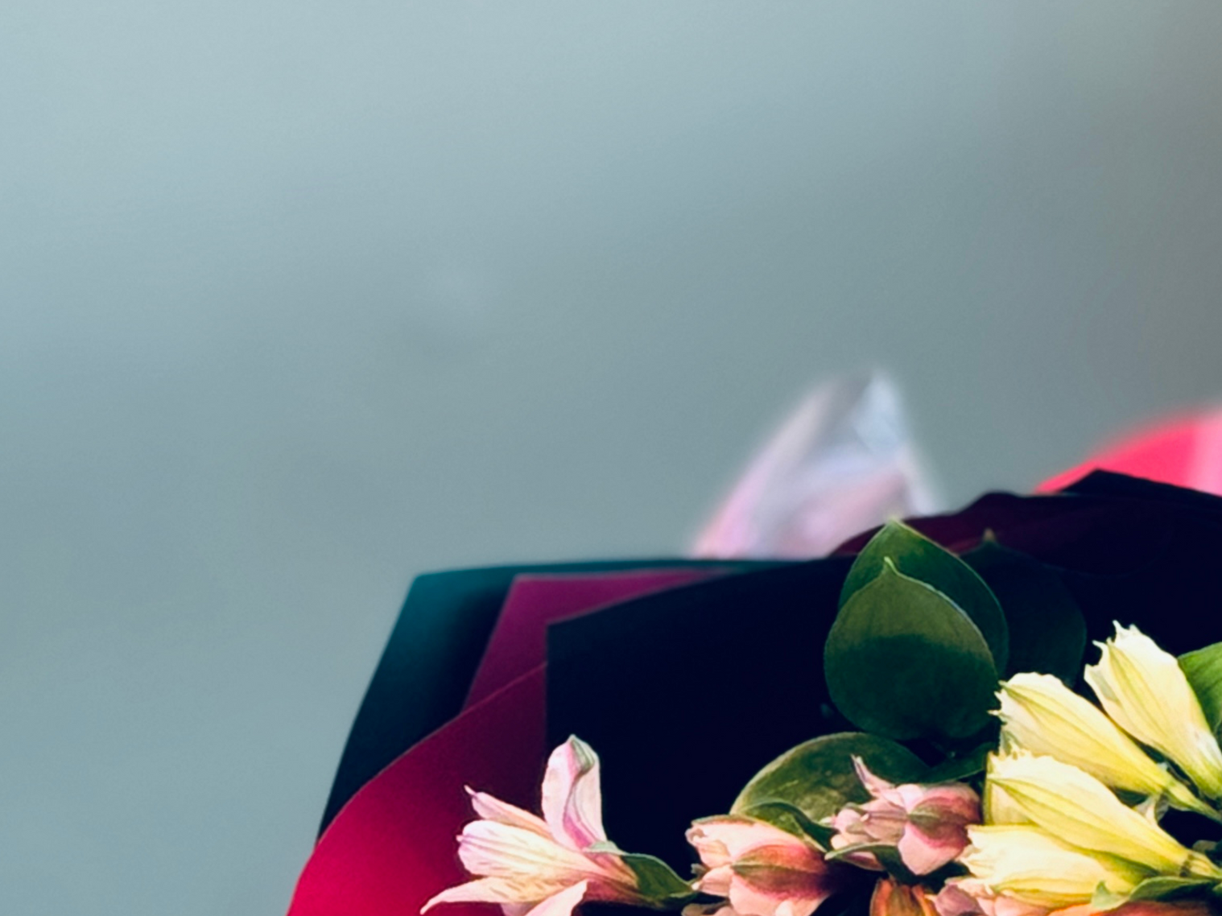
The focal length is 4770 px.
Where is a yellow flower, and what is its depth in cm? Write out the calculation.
Pixel: (1082, 815)
Edges: (988, 773), (1204, 867)
Apparent size = sqrt((1204 - 988)^2 + (867 - 773)^2) = 236 px
Actual size ≈ 4.2 cm
Distance from the camera = focal length * actual size / apparent size = 4770 * 4.2 / 236 = 84.9 cm
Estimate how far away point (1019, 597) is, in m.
0.907
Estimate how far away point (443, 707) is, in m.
0.956
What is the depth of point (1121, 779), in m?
0.866
